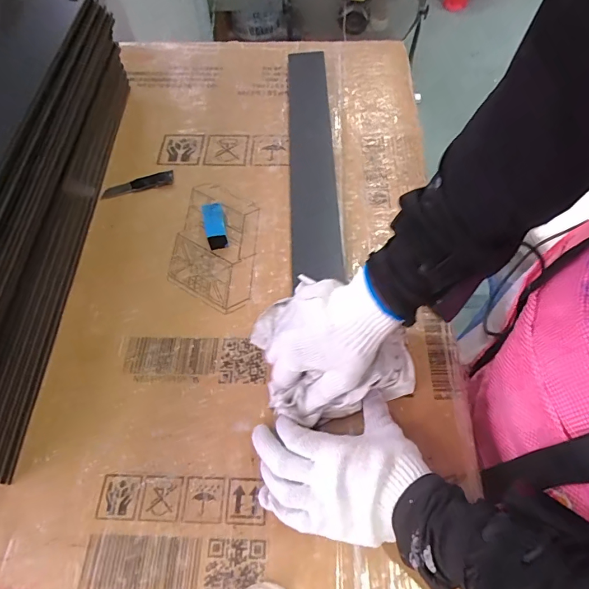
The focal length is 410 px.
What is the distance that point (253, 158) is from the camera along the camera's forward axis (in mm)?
611

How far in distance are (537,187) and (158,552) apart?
41.7 cm

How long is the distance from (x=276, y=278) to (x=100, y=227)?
24.9cm

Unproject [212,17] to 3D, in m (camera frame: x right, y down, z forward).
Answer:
(-0.402, -1.359, 2.028)

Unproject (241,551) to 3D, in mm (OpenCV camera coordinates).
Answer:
(-46, 221, 357)

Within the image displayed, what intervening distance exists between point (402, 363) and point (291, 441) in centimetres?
13.0

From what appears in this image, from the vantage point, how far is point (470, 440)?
1.295ft

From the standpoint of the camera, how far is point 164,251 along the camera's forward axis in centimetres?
53.1

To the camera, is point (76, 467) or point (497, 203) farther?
point (76, 467)

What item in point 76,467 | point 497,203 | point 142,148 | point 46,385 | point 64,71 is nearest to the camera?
point 497,203

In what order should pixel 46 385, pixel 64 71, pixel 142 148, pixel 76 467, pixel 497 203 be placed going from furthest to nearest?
pixel 142 148 → pixel 64 71 → pixel 46 385 → pixel 76 467 → pixel 497 203

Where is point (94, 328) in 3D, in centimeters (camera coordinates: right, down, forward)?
(-22.5, 3.9, 46.7)

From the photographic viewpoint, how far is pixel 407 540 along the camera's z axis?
12.27 inches

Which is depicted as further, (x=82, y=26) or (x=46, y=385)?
(x=82, y=26)

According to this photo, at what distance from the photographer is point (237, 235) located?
1.759 feet

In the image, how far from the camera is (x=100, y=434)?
412 millimetres

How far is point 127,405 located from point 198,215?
0.25 metres

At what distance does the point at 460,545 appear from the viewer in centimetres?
27.6

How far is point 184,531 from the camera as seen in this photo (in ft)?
1.20

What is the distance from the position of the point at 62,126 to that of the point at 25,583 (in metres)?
0.49

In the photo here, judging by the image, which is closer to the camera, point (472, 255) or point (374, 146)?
point (472, 255)

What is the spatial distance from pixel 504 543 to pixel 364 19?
1973mm

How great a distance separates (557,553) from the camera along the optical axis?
248 mm
